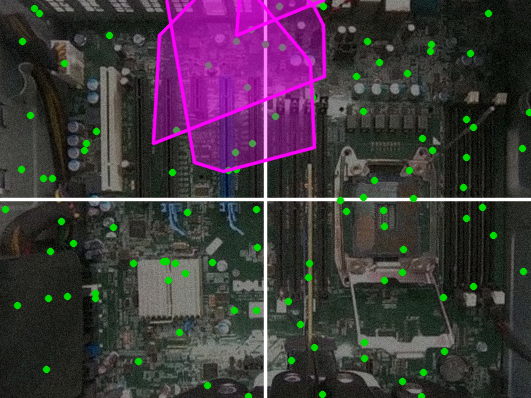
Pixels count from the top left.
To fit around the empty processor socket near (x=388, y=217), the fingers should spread 77mm.
